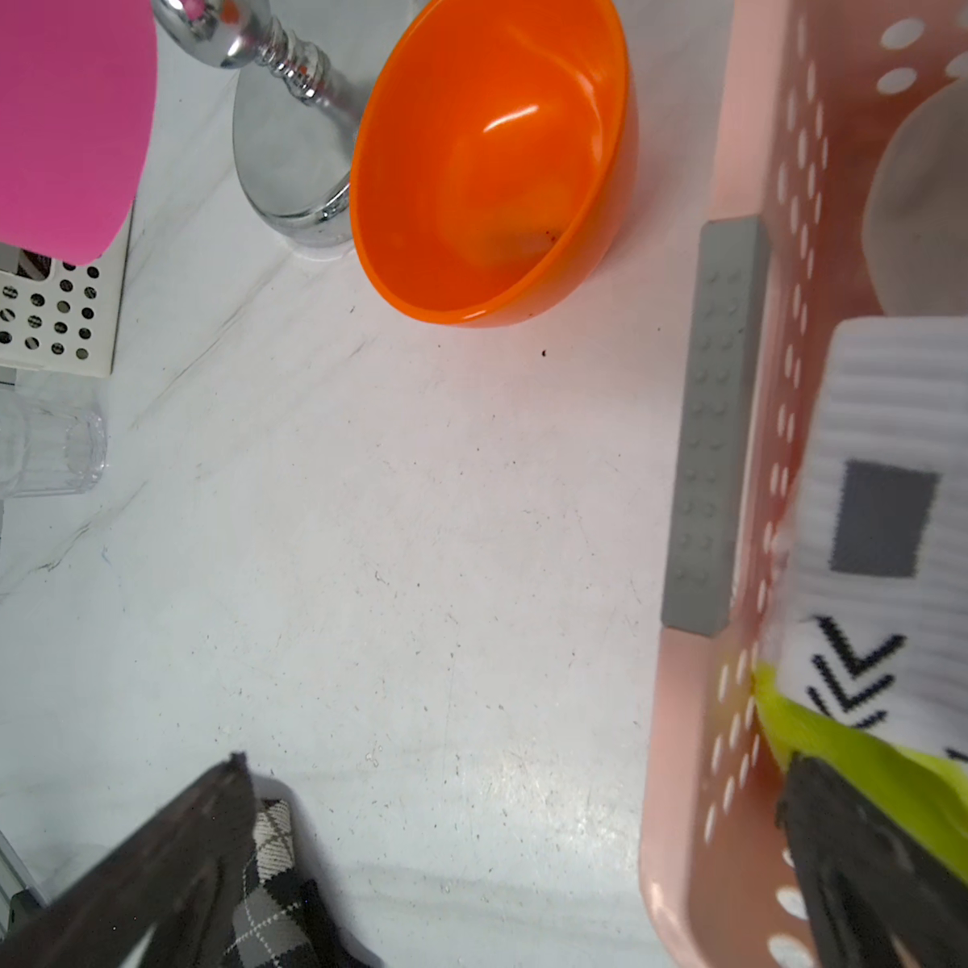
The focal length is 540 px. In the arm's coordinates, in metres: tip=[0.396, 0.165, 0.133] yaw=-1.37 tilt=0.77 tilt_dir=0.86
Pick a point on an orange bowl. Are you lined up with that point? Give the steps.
Orange bowl: pixel (494, 159)
Going straight down, the gripper lands at: (679, 674)
Offset right in the picture ≈ -0.059 m
Offset up in the picture ≈ 0.186 m
Picture right, in the arm's axes = (cos(yaw), sin(yaw)) = (cos(-1.37), sin(-1.37)) = (0.199, -0.980)
Picture up, in the arm's axes = (-sin(yaw), cos(yaw)) = (0.980, 0.199)
Move = offset right · picture right + offset up · picture up = -0.059 · (0.199, -0.980) + 0.186 · (0.980, 0.199) = (0.171, 0.095) m
Target = tip + move = (0.396, 0.165) + (0.171, 0.095) = (0.567, 0.260) m
Distance to move = √(0.171² + 0.095²) = 0.196 m
Lined up (within 0.02 m)? 0.196 ≥ 0.02, so no
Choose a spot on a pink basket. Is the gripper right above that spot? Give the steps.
Pink basket: pixel (817, 55)
Going straight down, the gripper lands at: (679, 674)
Offset right in the picture ≈ 0.053 m
Offset up in the picture ≈ 0.144 m
Picture right, in the arm's axes = (cos(yaw), sin(yaw)) = (cos(-1.37), sin(-1.37)) = (0.199, -0.980)
Picture up, in the arm's axes = (-sin(yaw), cos(yaw)) = (0.980, 0.199)
Move = offset right · picture right + offset up · picture up = 0.053 · (0.199, -0.980) + 0.144 · (0.980, 0.199) = (0.152, -0.023) m
Target = tip + move = (0.396, 0.165) + (0.152, -0.023) = (0.548, 0.142) m
Distance to move = √(0.152² + (-0.023)²) = 0.154 m
Lined up (within 0.02 m)? 0.154 ≥ 0.02, so no
